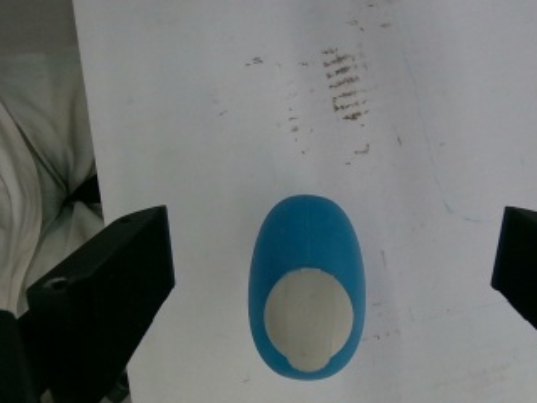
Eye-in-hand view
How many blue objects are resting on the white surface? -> One blue object.
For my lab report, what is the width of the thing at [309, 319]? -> 3.3 cm or so.
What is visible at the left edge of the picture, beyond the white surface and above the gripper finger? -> It is a piece of light-coloured, folded fabric.
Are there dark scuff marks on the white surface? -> Yes, there are.
